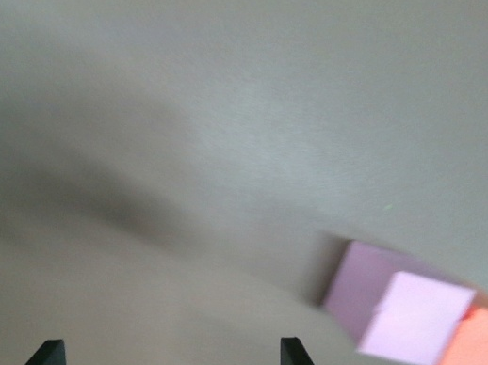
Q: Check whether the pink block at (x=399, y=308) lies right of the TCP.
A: Yes.
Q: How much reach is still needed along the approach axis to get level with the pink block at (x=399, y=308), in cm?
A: Approx. 7.5 centimeters.
